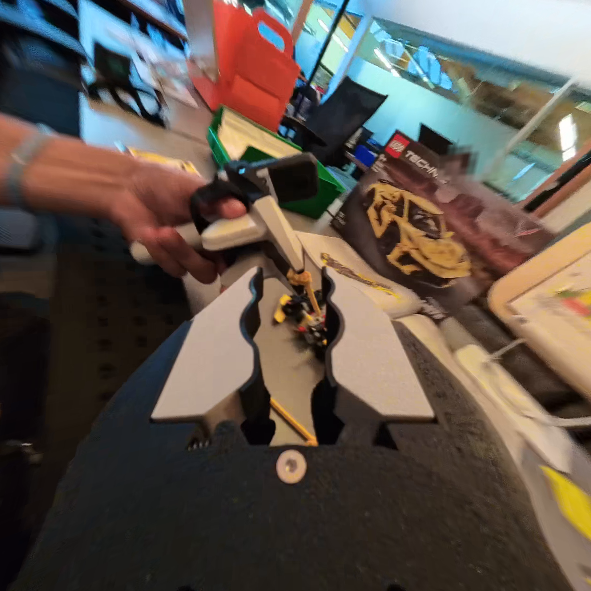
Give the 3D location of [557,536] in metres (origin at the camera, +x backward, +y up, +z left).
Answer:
(-0.298, -0.290, -0.315)

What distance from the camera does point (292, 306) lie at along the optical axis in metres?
0.328

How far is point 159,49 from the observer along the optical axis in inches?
44.69

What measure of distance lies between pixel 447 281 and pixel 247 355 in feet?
1.864

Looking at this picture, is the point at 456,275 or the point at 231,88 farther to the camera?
the point at 231,88

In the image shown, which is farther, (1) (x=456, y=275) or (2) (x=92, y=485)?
(1) (x=456, y=275)

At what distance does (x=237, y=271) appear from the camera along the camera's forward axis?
0.207 metres

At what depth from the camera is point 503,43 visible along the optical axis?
306.3 centimetres

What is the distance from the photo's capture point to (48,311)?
0.208 metres

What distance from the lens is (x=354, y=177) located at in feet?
7.489

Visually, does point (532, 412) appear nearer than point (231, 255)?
No

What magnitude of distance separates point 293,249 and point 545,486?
1.674ft

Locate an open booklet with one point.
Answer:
(358,281)

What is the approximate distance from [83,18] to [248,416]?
1.516 meters

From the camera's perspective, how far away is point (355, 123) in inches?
47.60

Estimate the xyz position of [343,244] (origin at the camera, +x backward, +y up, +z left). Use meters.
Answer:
(-0.642, 0.132, -0.125)

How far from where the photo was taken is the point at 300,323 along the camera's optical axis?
0.336 meters

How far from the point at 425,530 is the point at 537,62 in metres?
4.810
